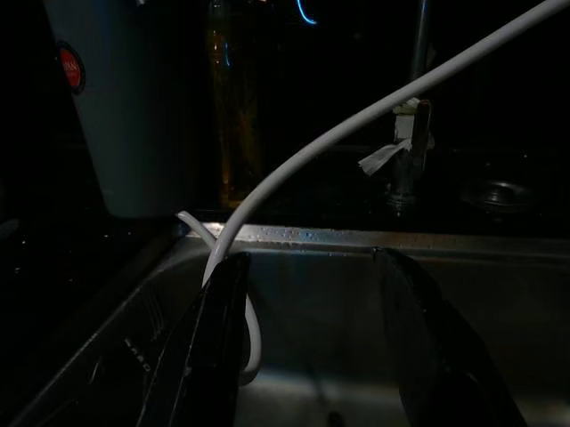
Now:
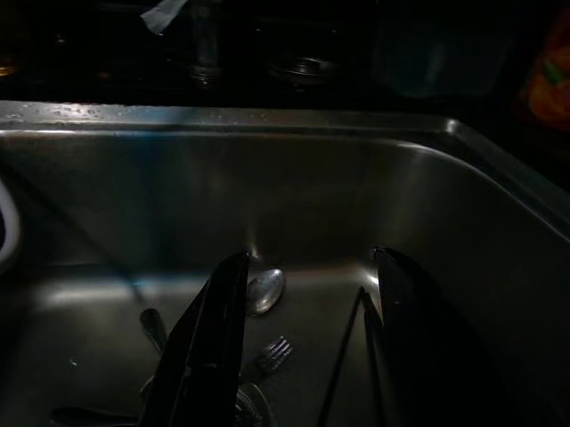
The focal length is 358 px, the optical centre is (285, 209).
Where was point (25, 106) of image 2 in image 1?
[262, 229]
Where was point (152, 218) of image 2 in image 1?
[345, 326]
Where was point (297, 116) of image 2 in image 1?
[493, 244]
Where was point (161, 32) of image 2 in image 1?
[373, 174]
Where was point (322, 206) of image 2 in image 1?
[519, 334]
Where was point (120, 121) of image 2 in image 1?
[332, 243]
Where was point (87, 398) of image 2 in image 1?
out of view
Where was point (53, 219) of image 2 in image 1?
[266, 317]
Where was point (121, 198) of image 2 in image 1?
[322, 306]
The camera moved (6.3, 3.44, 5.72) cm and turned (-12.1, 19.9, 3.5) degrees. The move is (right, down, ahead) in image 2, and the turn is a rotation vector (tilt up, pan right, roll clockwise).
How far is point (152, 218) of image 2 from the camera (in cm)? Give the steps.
In image 1: (345, 326)
Lens distortion: small
Without the rotation = (345, 326) rotated by (12.1, -19.9, -3.5) degrees = (224, 246)
Parallax in x = 224 - 152 = 72 px
Pixels from centre = 224 - 285 = -61 px
Depth = (focal length * move right - pixels from centre * move ahead) / parallax = (358 * 6.3 - (-61) * 5.72) / 72 = (2255.4 - (-348.92)) / 72 = 2604.32 / 72 = 36.2 cm
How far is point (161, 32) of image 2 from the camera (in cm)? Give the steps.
In image 1: (373, 174)
Lens distortion: small
Without the rotation = (373, 174) rotated by (12.1, -19.9, -3.5) degrees = (243, 94)
Parallax in x = 243 - 161 = 82 px
Pixels from centre = 243 - 285 = -42 px
Depth = (focal length * move right - pixels from centre * move ahead) / parallax = (358 * 6.3 - (-42) * 5.72) / 82 = (2255.4 - (-240.24)) / 82 = 2495.64 / 82 = 30.4 cm
